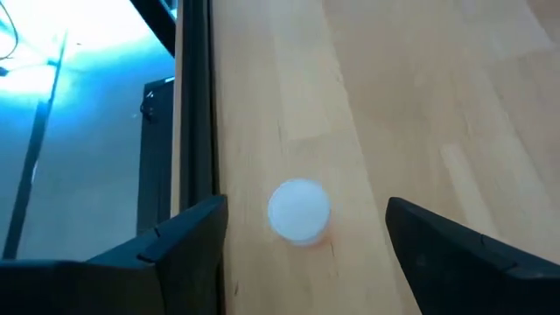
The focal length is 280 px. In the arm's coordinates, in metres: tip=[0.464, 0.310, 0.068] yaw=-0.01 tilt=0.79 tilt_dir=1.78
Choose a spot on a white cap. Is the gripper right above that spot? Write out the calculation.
White cap: pixel (300, 210)
Where the gripper would land: (310, 213)
Offset right in the image ~ -0.004 m
Offset up in the image ~ 0.001 m
Image right, in the arm's axes = (cos(yaw), sin(yaw)) = (cos(-0.01), sin(-0.01)) = (1.000, -0.010)
Image up, in the arm's axes = (-sin(yaw), cos(yaw)) = (0.010, 1.000)
Move = offset right * image right + offset up * image up = -0.004 * (1.000, -0.010) + 0.001 * (0.010, 1.000) = (-0.004, 0.001) m
Goal = tip + move = (0.464, 0.310) + (-0.004, 0.001) = (0.460, 0.311) m
Length of the move = sqrt((-0.004)**2 + 0.001**2) = 0.004 m
Lined up (within 0.02 m)? 0.004 < 0.02, so yes
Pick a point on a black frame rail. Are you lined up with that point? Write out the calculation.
Black frame rail: pixel (194, 131)
Where the gripper would land: (310, 213)
Offset right in the image ~ -0.083 m
Offset up in the image ~ 0.070 m
Image right, in the arm's axes = (cos(yaw), sin(yaw)) = (cos(-0.01), sin(-0.01)) = (1.000, -0.010)
Image up, in the arm's axes = (-sin(yaw), cos(yaw)) = (0.010, 1.000)
Move = offset right * image right + offset up * image up = -0.083 * (1.000, -0.010) + 0.070 * (0.010, 1.000) = (-0.082, 0.071) m
Goal = tip + move = (0.464, 0.310) + (-0.082, 0.071) = (0.382, 0.381) m
Length of the move = sqrt((-0.082)**2 + 0.071**2) = 0.108 m
Lined up (within 0.02 m)? 0.108 >= 0.02, so no
